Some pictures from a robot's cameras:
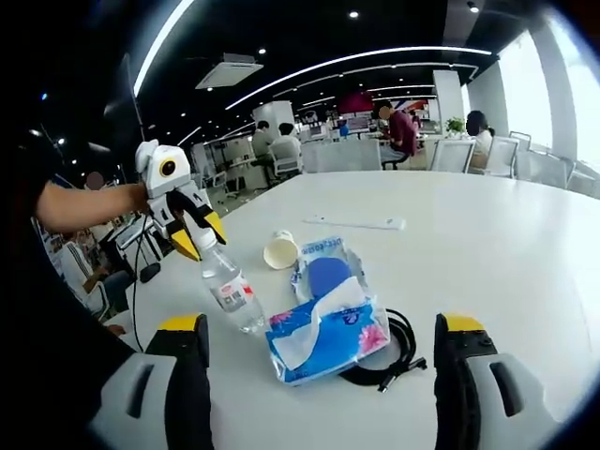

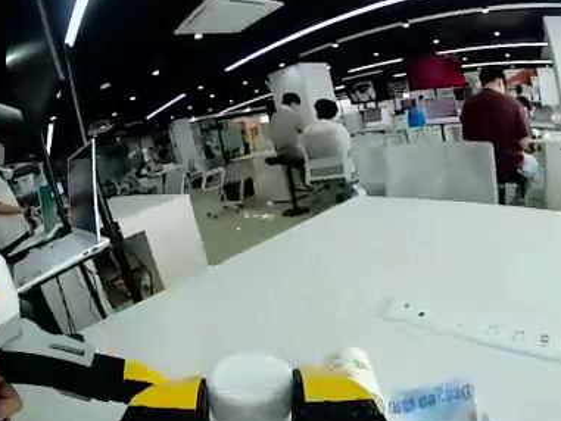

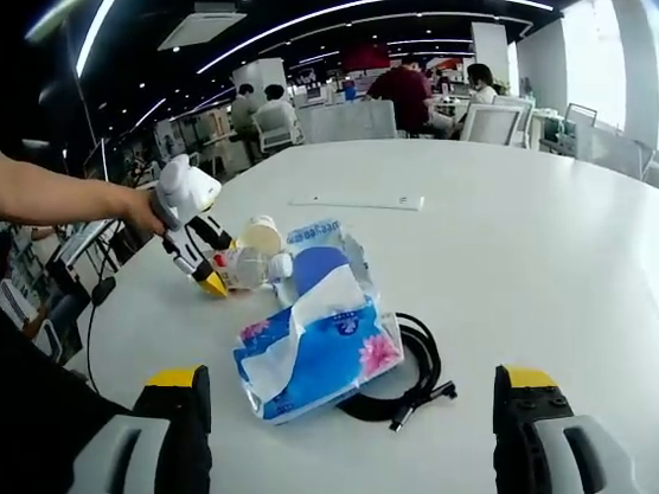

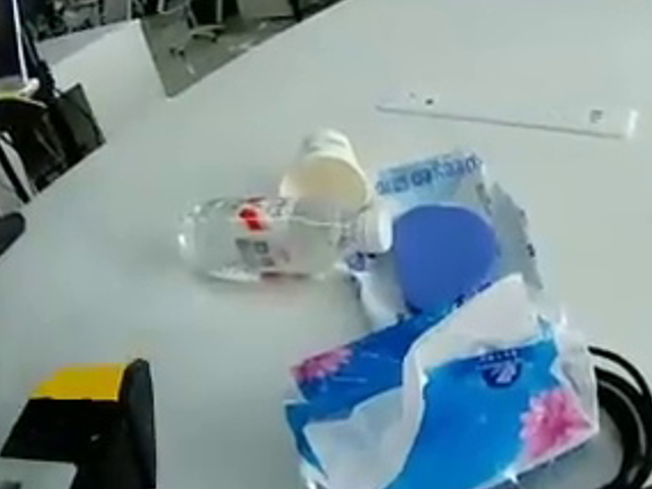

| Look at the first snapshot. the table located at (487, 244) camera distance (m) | 0.3 |
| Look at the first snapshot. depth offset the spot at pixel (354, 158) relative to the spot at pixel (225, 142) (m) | -3.6 |
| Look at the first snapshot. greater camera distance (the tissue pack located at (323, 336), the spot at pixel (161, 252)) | spot at pixel (161, 252) |
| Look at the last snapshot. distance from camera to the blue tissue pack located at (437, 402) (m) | 0.2 |
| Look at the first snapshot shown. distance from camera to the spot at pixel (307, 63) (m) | 3.2 |
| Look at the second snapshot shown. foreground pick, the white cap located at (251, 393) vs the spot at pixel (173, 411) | spot at pixel (173, 411) |
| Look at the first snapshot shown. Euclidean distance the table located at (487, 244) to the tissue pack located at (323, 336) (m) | 0.4 |
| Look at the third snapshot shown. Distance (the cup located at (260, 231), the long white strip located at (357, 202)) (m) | 0.2 |
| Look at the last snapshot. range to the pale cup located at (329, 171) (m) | 0.4 |
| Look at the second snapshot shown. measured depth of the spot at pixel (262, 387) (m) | 0.1 |
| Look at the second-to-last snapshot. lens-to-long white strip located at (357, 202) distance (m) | 0.5 |
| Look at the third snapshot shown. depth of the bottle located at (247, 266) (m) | 0.3 |
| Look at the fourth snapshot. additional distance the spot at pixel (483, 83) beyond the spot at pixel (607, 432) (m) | 0.3 |
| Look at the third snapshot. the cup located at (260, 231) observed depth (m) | 0.4 |
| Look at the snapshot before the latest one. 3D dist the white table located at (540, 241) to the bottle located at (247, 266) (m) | 0.5 |
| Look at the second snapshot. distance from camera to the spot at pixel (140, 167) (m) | 4.8 |
